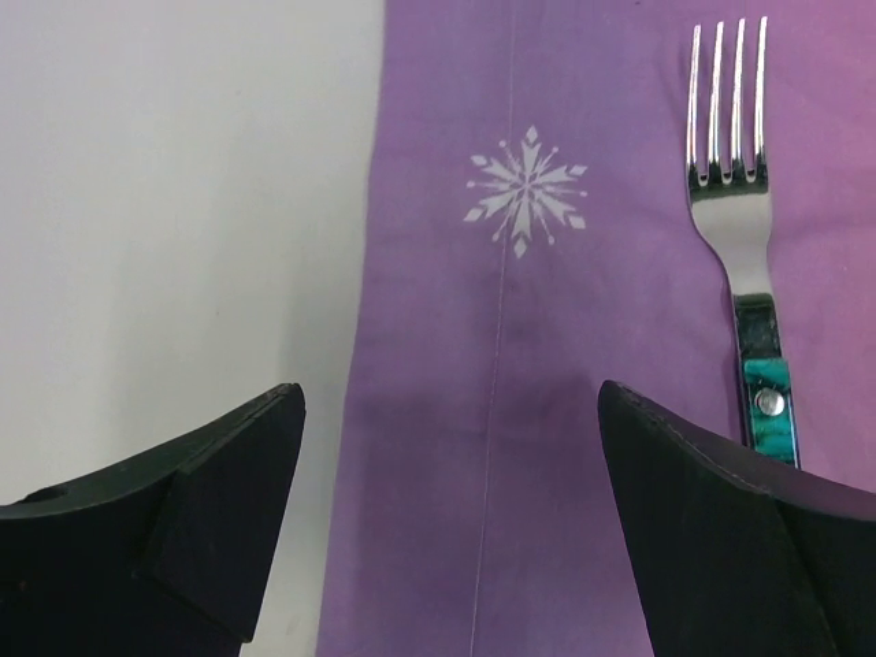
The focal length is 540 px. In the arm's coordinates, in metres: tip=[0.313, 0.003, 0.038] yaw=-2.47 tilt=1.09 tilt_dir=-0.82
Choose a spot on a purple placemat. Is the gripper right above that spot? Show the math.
Purple placemat: at (479, 541)
Going straight down, the gripper lands at: (457, 402)
Error right in the image ~ 0.006 m
Error up in the image ~ -0.041 m
Image right, in the arm's axes = (cos(yaw), sin(yaw)) = (cos(-2.47), sin(-2.47)) = (-0.783, -0.622)
Image up, in the arm's axes = (-sin(yaw), cos(yaw)) = (0.622, -0.783)
Move = error right * image right + error up * image up = 0.006 * (-0.783, -0.622) + (-0.041) * (0.622, -0.783) = (-0.030, 0.028) m
Target = tip + move = (0.313, 0.003) + (-0.030, 0.028) = (0.283, 0.031) m
Distance to move = sqrt((-0.030)**2 + 0.028**2) = 0.041 m
Lined up (within 0.02 m)? 0.041 >= 0.02, so no
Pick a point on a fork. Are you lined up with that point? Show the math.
Fork: at (731, 205)
Going straight down, the gripper lands at: (457, 402)
Error right in the image ~ 0.084 m
Error up in the image ~ 0.058 m
Image right, in the arm's axes = (cos(yaw), sin(yaw)) = (cos(-2.47), sin(-2.47)) = (-0.783, -0.622)
Image up, in the arm's axes = (-sin(yaw), cos(yaw)) = (0.622, -0.783)
Move = error right * image right + error up * image up = 0.084 * (-0.783, -0.622) + 0.058 * (0.622, -0.783) = (-0.030, -0.098) m
Target = tip + move = (0.313, 0.003) + (-0.030, -0.098) = (0.283, -0.095) m
Distance to move = sqrt((-0.030)**2 + (-0.098)**2) = 0.102 m
Lined up (within 0.02 m)? 0.102 >= 0.02, so no
